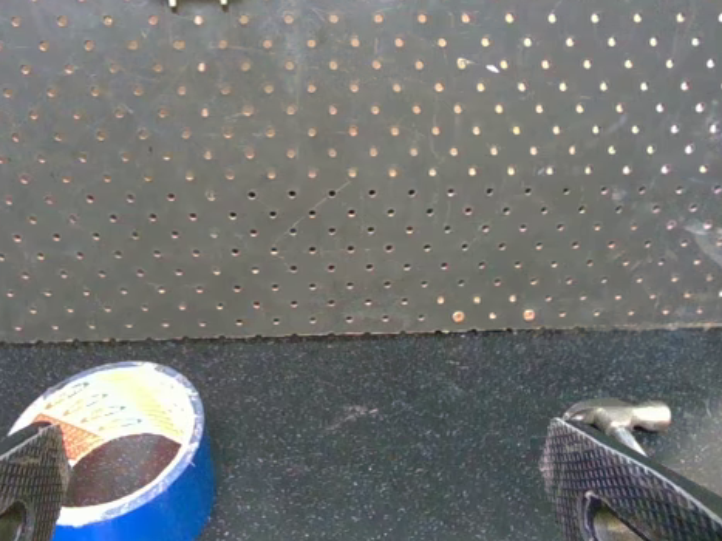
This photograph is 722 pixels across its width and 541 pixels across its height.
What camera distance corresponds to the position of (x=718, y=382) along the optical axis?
35.1cm

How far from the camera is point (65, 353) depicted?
333mm

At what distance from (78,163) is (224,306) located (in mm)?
132

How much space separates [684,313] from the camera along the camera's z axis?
396mm

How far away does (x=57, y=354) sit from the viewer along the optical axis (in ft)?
1.08

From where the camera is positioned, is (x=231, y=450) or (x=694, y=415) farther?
(x=694, y=415)

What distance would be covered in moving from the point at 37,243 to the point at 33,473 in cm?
28.6

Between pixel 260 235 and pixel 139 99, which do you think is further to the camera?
pixel 260 235

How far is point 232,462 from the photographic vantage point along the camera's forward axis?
0.27 m

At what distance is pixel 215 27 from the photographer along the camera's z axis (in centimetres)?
28.1

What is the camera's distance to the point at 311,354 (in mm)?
347

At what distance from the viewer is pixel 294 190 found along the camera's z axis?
0.32m

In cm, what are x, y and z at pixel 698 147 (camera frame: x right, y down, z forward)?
(21.4, -7.9, 34.8)

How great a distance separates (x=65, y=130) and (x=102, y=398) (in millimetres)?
163

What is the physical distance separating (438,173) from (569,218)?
9.7 cm

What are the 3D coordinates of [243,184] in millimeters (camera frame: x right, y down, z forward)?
(-75, -54, 316)

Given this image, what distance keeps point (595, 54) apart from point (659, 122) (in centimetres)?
6.3

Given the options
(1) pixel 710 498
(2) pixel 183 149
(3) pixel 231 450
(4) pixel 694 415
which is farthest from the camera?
(4) pixel 694 415

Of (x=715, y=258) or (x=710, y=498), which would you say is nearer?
(x=710, y=498)

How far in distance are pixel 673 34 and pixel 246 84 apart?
25.4 cm

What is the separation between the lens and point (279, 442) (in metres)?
0.28

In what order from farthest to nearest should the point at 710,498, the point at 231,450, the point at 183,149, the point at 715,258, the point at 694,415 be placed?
the point at 715,258
the point at 694,415
the point at 183,149
the point at 231,450
the point at 710,498

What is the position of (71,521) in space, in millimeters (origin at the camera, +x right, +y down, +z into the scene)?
(-109, 95, 178)
